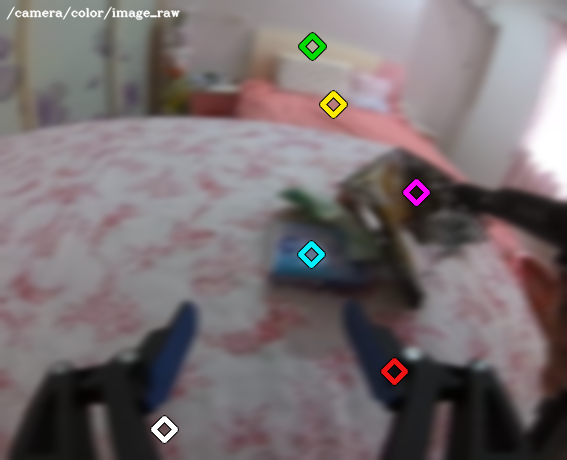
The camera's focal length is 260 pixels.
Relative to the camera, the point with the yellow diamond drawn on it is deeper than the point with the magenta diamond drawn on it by 67.5 inches.
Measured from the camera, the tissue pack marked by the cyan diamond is 7.5 inches away.
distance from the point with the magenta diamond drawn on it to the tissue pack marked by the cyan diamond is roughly 4.2 inches
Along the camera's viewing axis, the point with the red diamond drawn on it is 2.7 inches out.
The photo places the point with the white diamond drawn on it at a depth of 3.7 inches.
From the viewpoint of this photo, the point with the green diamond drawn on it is 74.0 inches away.
